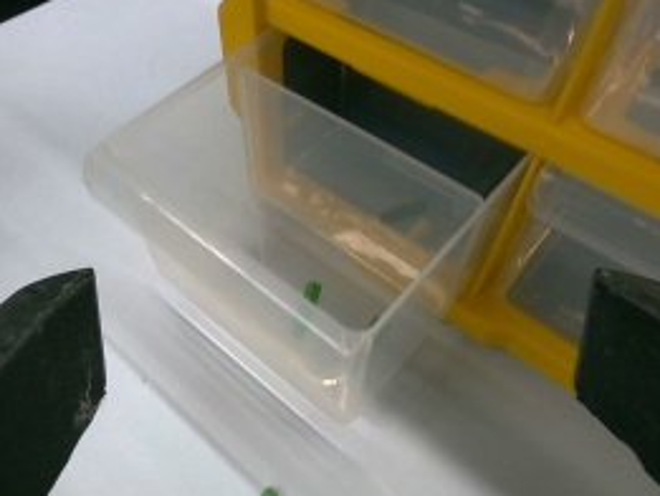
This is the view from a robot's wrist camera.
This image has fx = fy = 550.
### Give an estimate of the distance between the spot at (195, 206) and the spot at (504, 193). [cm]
My estimate is 13.0 centimeters.

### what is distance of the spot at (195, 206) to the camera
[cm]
I'd estimate 24.1 centimeters.

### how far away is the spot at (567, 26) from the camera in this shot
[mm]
160 millimeters or so.

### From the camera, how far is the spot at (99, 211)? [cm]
The spot at (99, 211) sits about 30.5 centimeters away.

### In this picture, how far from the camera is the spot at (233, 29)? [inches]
The spot at (233, 29) sits about 9.0 inches away.

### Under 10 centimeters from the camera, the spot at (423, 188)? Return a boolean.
False

